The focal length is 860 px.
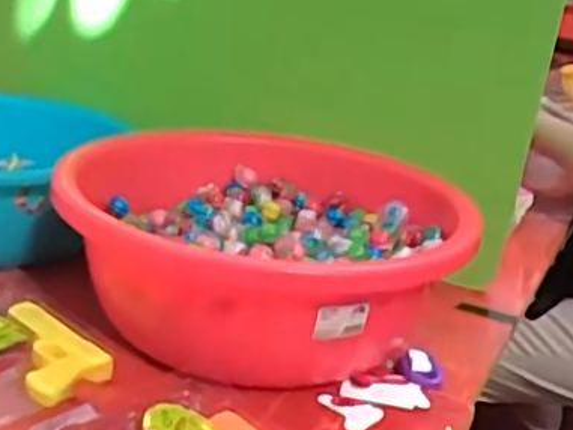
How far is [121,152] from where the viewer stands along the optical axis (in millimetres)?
773

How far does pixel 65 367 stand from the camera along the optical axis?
22.55 inches

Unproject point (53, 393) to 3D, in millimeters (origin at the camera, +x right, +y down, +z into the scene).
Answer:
(-148, 113, 548)

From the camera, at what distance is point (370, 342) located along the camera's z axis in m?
0.629

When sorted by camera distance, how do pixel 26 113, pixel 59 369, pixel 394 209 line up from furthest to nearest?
pixel 26 113 → pixel 394 209 → pixel 59 369

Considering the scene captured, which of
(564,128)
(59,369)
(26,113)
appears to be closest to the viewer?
(59,369)

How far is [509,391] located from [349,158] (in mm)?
475

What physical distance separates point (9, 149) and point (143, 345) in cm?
38.4

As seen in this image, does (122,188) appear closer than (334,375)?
No

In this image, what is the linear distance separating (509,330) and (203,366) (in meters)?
0.291

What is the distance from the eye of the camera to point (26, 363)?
22.93 inches

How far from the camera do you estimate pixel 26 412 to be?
53.8 cm

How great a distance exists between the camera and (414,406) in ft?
1.992

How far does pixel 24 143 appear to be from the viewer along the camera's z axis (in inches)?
35.66

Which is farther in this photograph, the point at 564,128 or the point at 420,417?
the point at 564,128

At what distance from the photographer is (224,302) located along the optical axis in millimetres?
537

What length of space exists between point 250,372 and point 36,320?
166 mm

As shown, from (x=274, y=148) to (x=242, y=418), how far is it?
0.327 m

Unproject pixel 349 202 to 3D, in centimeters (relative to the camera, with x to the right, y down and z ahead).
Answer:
(5.9, -1.2, 80.8)

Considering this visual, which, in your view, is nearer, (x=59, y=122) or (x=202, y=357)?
(x=202, y=357)

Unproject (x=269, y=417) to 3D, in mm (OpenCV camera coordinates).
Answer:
(-11, 133, 570)

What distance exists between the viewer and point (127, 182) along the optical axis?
2.620ft

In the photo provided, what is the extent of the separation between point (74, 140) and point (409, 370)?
1.505 feet
